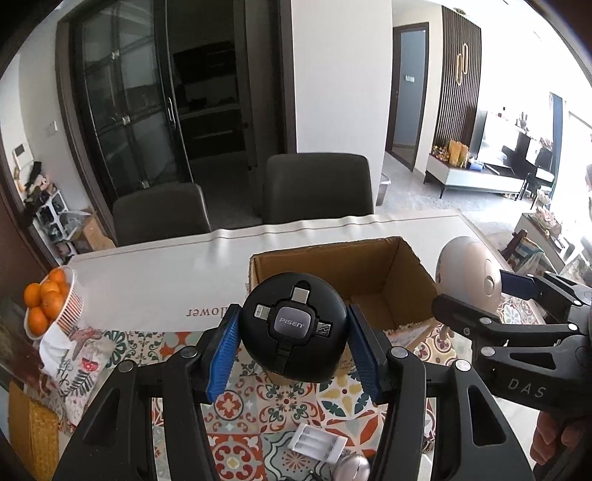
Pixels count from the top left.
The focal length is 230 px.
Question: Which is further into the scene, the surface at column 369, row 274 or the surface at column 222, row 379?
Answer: surface at column 369, row 274

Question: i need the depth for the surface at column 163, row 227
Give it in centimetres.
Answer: 62.5

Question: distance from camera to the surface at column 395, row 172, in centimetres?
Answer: 263.9

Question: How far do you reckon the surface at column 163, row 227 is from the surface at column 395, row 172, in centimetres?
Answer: 283.0

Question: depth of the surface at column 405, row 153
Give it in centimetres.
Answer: 309.2

